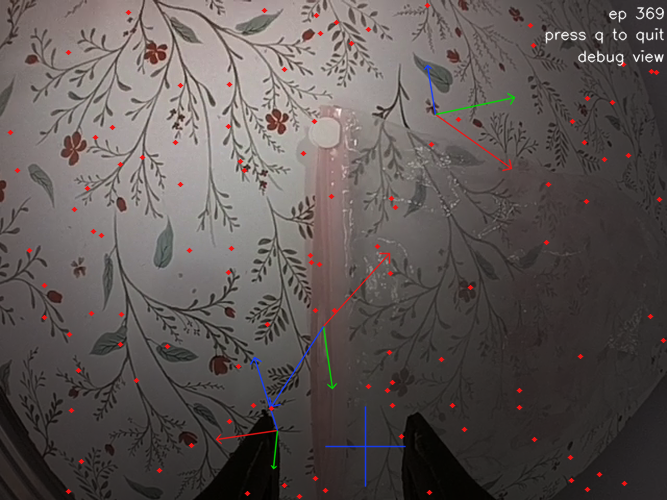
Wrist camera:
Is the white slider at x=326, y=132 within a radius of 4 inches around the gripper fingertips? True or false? false
